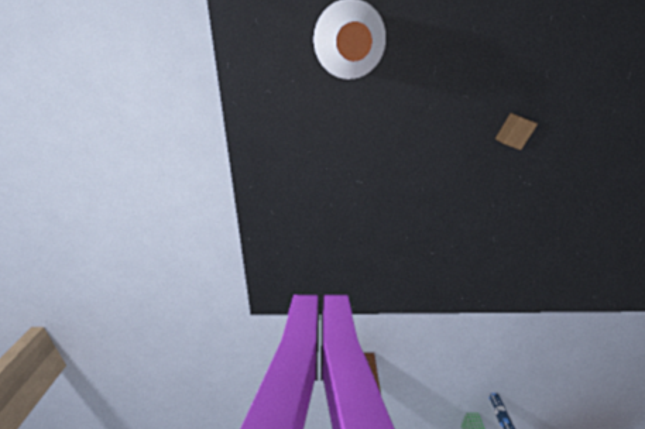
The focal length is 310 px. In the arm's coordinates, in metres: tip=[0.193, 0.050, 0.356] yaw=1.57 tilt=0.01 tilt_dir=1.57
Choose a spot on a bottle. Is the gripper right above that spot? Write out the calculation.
Bottle: at (349, 38)
Going straight down, the gripper lands at: (322, 102)
Gap right in the picture ≈ 0.021 m
Gap up in the picture ≈ 0.081 m
Picture right, in the arm's axes = (cos(yaw), sin(yaw)) = (cos(1.57), sin(1.57)) = (0.001, 1.000)
Picture up, in the arm's axes = (-sin(yaw), cos(yaw)) = (-1.000, 0.001)
Move = gap right × picture right + gap up × picture up = 0.021 × (0.001, 1.000) + 0.081 × (-1.000, 0.001) = (-0.081, 0.021) m
New position = tip + move = (0.193, 0.050) + (-0.081, 0.021) = (0.112, 0.071) m
Length of the move = √((-0.081)² + 0.021²) = 0.084 m
Lined up (within 0.02 m)? 0.084 ≥ 0.02, so no
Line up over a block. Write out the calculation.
Block: at (515, 131)
Going straight down, the gripper lands at: (322, 102)
Gap right in the picture ≈ 0.270 m
Gap up in the picture ≈ -0.027 m
Picture right, in the arm's axes = (cos(yaw), sin(yaw)) = (cos(1.57), sin(1.57)) = (0.001, 1.000)
Picture up, in the arm's axes = (-sin(yaw), cos(yaw)) = (-1.000, 0.001)
Move = gap right × picture right + gap up × picture up = 0.270 × (0.001, 1.000) + (-0.027) × (-1.000, 0.001) = (0.027, 0.270) m
New position = tip + move = (0.193, 0.050) + (0.027, 0.270) = (0.220, 0.320) m
Length of the move = √(0.027² + 0.270²) = 0.271 m
Lined up before moving (within 0.02 m)? 0.271 ≥ 0.02, so no
